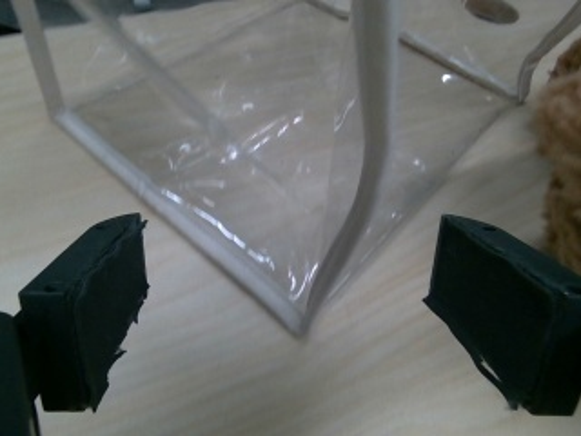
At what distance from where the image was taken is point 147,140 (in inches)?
9.32

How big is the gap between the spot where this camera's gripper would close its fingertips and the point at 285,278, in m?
0.09

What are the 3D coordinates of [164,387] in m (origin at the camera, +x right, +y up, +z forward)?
(-0.053, -0.071, 0.160)

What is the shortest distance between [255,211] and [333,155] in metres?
0.07

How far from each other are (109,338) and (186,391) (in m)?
0.10

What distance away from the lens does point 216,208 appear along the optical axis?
0.21 metres

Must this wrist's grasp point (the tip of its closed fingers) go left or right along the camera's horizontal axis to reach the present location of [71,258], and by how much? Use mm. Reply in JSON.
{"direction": "left", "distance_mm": 41}

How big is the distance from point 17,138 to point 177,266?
13.5 centimetres

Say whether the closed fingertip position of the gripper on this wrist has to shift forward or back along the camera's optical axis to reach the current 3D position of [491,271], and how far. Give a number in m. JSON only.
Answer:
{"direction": "back", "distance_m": 0.031}

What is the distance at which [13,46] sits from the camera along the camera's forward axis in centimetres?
27.3

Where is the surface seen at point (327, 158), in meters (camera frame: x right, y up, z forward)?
(0.022, 0.036, 0.246)

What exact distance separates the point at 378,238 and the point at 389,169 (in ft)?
0.17

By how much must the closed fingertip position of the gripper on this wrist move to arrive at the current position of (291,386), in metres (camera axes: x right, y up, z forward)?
(0.001, -0.064, 0.054)

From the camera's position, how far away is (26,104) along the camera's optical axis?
0.790 ft

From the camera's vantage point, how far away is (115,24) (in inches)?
11.89

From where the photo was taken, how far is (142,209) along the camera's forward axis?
8.18 inches

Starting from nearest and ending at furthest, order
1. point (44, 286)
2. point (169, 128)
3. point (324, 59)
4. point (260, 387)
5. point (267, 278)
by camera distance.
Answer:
point (44, 286)
point (260, 387)
point (267, 278)
point (169, 128)
point (324, 59)

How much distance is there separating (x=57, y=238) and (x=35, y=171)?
51 mm

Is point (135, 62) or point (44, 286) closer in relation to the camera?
point (44, 286)

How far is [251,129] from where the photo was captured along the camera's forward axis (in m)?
0.25

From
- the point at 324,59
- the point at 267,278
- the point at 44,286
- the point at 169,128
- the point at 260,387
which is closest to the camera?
the point at 44,286

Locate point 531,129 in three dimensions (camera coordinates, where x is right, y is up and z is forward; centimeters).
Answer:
(16.3, 6.0, 28.3)

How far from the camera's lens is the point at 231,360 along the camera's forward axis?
0.17 meters

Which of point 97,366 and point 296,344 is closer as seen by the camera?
point 97,366

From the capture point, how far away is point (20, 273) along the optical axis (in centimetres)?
17.8

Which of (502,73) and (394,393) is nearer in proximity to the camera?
(394,393)

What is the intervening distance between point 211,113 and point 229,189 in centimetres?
6.5
